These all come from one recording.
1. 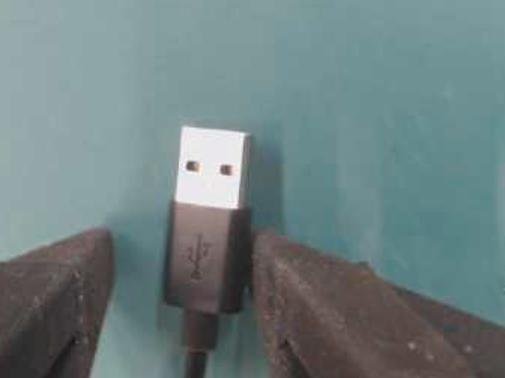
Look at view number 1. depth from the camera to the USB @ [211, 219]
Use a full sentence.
The USB @ [211, 219] has a depth from the camera of 15.6 centimeters.

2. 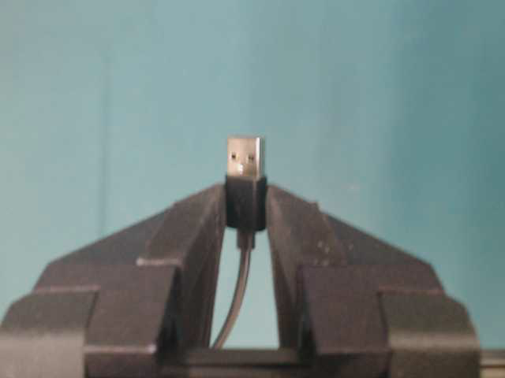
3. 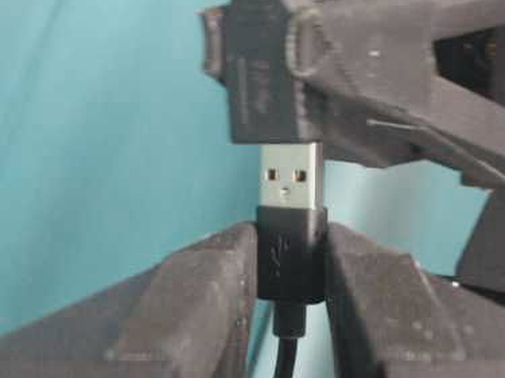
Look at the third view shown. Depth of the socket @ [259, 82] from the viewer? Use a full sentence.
The z-distance from the camera to the socket @ [259, 82] is 12.2 centimeters.

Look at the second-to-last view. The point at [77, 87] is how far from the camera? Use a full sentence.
In camera coordinates, the point at [77, 87] has a depth of 25.2 centimeters.

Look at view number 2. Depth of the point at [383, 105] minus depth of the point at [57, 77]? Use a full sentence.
With the point at [57, 77] set to zero depth, the point at [383, 105] sits at 4.2 centimeters.

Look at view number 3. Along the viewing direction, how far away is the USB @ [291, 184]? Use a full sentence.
The USB @ [291, 184] appears at a camera distance of 15.5 centimeters.

